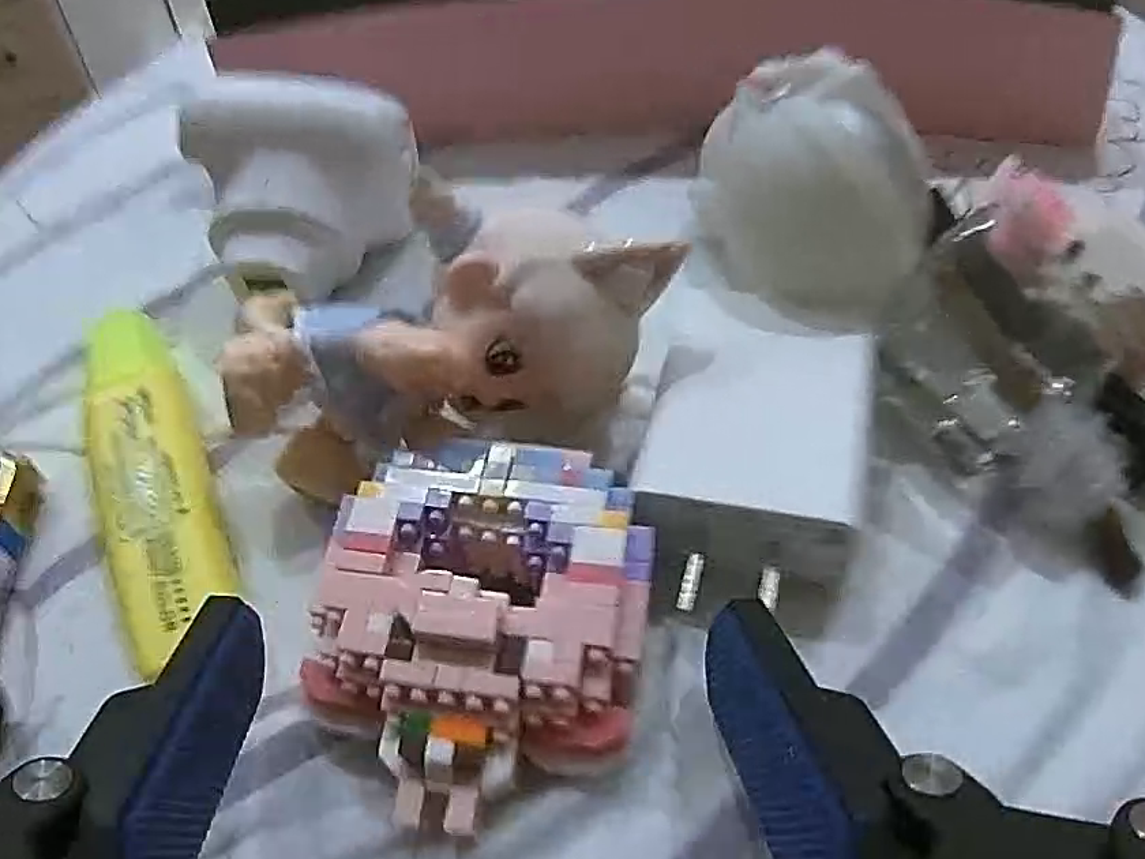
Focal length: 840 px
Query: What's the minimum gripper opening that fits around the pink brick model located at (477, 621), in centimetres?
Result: 4.6 cm
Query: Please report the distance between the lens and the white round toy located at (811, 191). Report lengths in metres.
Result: 0.144 m
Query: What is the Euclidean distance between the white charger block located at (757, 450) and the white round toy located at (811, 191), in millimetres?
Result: 51 mm
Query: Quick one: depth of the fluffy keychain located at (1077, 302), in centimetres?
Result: 12.8 cm
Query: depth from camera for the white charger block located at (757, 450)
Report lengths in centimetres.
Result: 13.1 cm
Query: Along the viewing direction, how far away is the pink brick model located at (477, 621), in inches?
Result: 4.3 in
